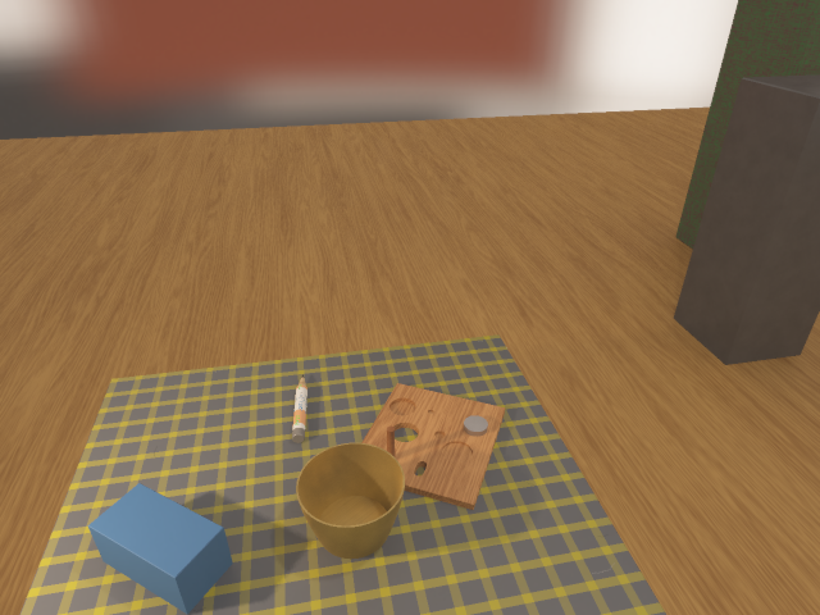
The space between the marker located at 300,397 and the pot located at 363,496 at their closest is 3.7 inches.
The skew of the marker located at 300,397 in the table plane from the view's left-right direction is 83 degrees.
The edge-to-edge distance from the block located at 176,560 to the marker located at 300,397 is 6.0 inches.
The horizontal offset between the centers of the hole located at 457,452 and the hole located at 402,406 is 4.0 inches.
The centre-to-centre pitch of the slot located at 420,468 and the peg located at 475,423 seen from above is 3.7 inches.
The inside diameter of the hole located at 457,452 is 1.4 inches.
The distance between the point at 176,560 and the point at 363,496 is 7.6 inches.
